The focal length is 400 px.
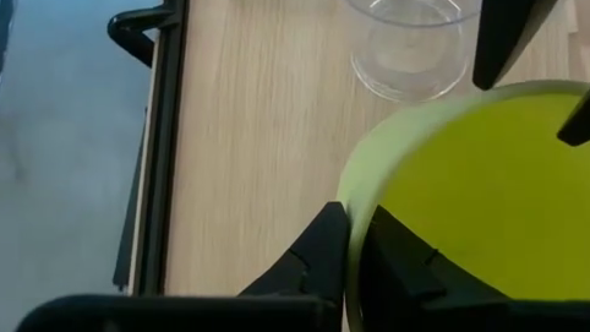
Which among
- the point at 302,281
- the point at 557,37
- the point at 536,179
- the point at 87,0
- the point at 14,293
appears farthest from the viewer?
the point at 87,0

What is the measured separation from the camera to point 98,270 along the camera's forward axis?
136.2cm

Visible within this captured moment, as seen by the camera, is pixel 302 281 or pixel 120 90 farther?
pixel 120 90

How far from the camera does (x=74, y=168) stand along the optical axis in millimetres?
1464

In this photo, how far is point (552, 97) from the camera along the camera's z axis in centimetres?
8.5

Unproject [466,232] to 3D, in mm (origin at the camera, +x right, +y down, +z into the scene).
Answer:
(56, 21, 127)

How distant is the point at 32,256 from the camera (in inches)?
56.15

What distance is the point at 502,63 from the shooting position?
3.08 inches

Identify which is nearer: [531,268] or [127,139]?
[531,268]

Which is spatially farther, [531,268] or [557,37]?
[557,37]

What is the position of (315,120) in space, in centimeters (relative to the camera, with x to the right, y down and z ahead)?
(1.2, -2.6, 22.6)

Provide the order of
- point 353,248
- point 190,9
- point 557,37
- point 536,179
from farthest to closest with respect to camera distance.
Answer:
point 190,9 → point 557,37 → point 536,179 → point 353,248

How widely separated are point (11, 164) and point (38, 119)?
19.3 cm

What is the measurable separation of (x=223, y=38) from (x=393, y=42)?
107 millimetres

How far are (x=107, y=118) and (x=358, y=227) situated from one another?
1570mm

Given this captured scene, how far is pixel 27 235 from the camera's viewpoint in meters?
1.45

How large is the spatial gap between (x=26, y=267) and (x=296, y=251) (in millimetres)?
1673

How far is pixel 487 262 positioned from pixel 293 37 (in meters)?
0.17

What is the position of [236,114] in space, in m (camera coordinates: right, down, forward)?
(-0.034, -0.031, 0.238)

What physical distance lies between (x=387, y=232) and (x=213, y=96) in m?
0.18

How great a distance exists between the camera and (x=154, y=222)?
38.0cm

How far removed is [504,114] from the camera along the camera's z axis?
10.4 centimetres

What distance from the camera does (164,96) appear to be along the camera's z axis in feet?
1.34
